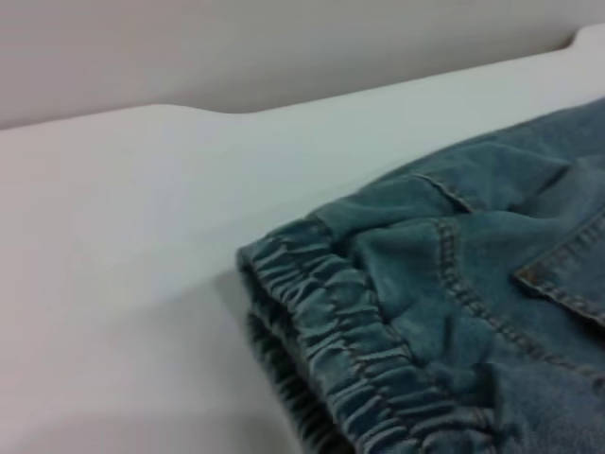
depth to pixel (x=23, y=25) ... 0.284 meters
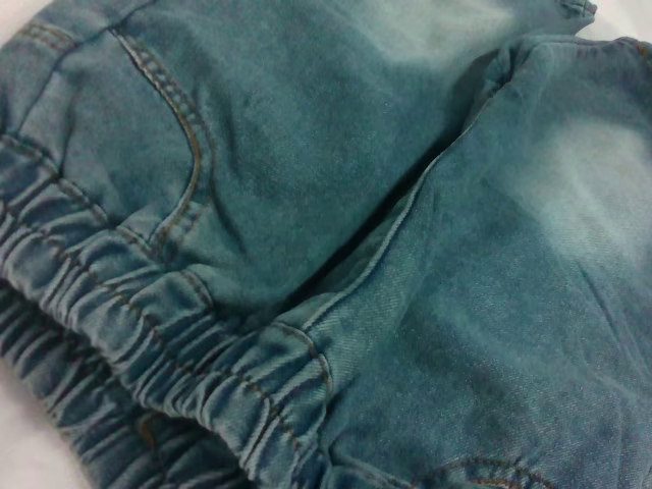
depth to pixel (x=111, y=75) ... 0.238 meters
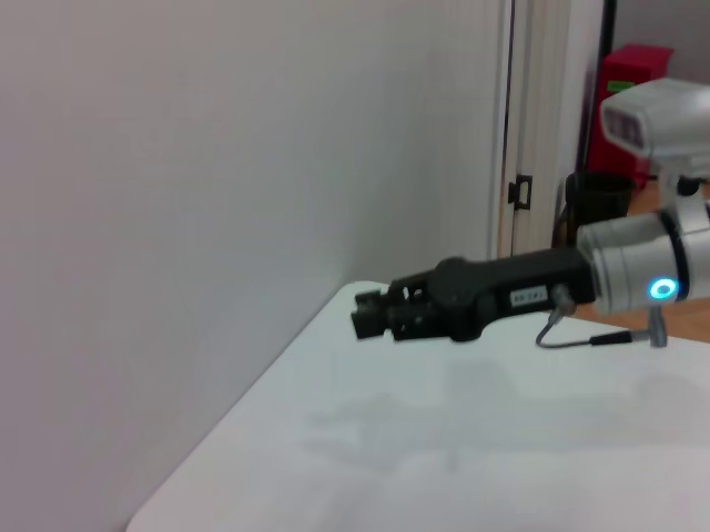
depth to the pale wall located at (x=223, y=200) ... 0.525 meters
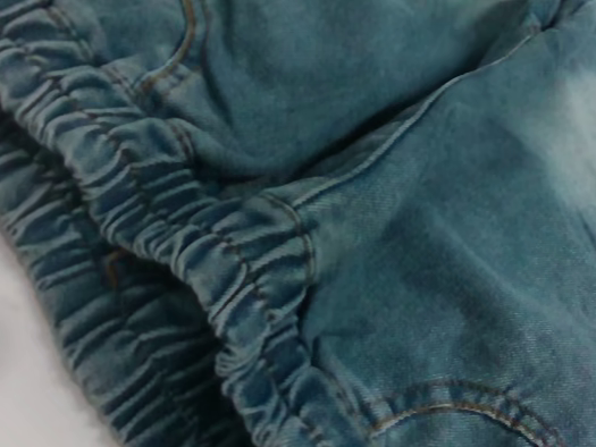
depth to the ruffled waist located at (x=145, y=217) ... 0.190 meters
